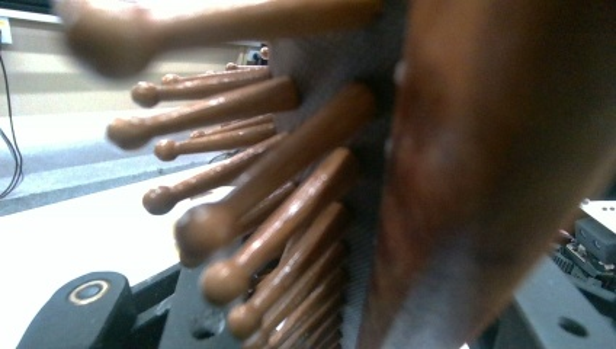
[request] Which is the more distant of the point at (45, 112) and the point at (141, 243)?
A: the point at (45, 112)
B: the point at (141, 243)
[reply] A
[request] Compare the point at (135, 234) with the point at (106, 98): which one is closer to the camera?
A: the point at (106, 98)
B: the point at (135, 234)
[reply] B
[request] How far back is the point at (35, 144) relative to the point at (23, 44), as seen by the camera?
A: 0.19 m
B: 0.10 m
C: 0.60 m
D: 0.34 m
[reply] A
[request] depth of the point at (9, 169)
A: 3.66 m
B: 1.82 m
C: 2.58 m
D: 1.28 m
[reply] D
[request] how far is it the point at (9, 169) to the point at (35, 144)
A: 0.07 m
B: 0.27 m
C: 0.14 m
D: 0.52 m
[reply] C
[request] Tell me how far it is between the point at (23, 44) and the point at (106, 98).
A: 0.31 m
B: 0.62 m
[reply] A
